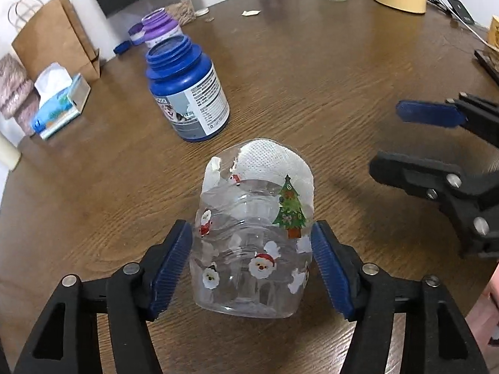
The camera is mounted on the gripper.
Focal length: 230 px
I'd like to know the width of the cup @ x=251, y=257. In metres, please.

approximately 0.061 m

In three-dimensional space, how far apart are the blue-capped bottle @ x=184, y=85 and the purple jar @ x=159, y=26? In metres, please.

approximately 0.205 m

